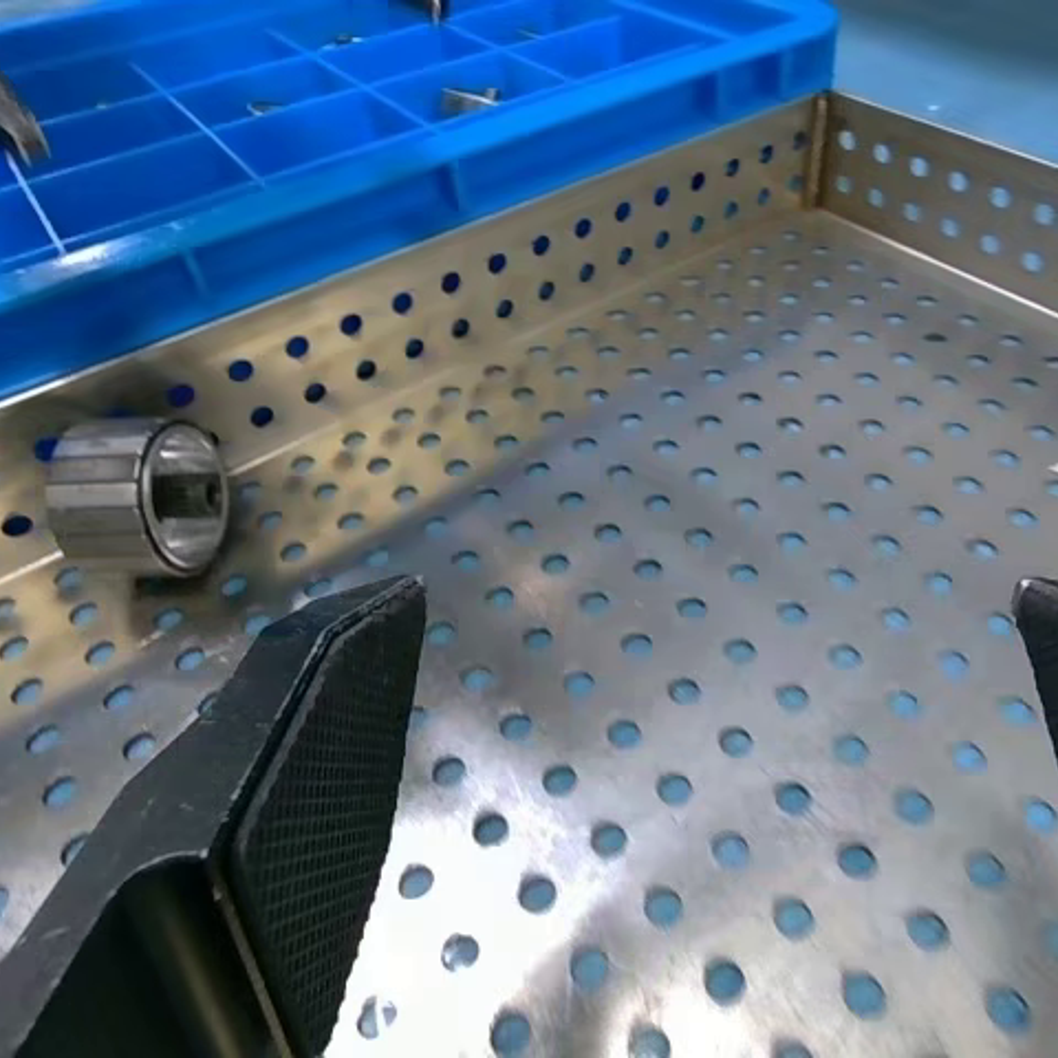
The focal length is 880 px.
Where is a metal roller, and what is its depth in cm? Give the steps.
Position in the image: (137, 486)
Endpoints: (137, 419), (137, 574)
Apparent span = 574 - 419 = 155 px
Real span: about 3.4 cm
Distance from the camera = focal length * real span / apparent span = 880 * 3.4 / 155 = 19.3 cm
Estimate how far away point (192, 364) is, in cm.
21.1
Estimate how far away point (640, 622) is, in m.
0.19
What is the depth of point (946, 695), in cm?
17.3
